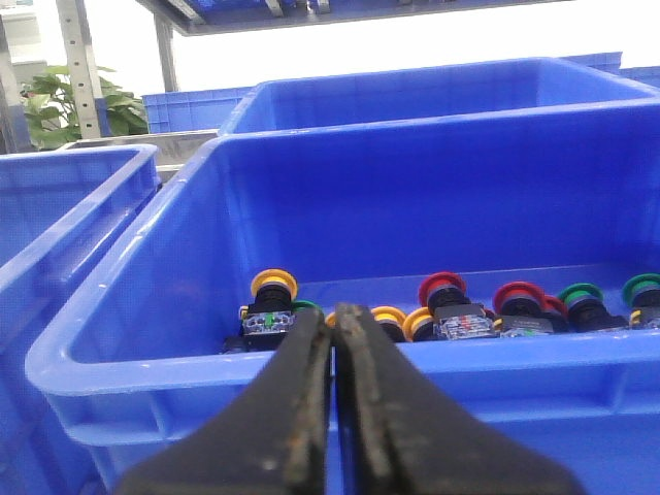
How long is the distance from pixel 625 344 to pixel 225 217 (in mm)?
344

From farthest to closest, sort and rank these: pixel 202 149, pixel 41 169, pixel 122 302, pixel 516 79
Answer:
1. pixel 516 79
2. pixel 41 169
3. pixel 202 149
4. pixel 122 302

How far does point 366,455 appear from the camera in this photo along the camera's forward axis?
6.9 centimetres

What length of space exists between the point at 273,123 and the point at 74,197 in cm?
36.1

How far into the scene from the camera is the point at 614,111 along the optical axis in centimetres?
44.2

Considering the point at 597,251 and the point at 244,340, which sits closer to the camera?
the point at 244,340

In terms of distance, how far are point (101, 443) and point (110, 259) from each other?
0.103 metres

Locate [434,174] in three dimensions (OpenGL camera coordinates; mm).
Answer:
(96, 46, -468)

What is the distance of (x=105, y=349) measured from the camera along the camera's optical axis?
227mm

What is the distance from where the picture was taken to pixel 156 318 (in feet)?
0.941

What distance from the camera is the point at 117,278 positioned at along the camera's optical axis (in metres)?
0.247

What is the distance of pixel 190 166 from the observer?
1.283ft

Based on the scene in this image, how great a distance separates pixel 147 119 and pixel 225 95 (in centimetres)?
25.4

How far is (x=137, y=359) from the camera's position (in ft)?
0.847

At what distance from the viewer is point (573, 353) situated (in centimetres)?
16.8

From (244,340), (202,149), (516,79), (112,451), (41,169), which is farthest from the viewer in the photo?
(516,79)

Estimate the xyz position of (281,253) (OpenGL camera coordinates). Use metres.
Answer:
(-0.050, -0.029, -0.507)

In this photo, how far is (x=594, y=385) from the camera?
0.177 metres

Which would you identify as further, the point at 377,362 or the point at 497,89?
the point at 497,89

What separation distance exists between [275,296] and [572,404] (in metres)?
0.256

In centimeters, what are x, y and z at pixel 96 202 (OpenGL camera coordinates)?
(-15.9, 1.5, -34.5)

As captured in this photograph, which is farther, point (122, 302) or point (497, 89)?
point (497, 89)

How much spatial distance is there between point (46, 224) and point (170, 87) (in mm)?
1678
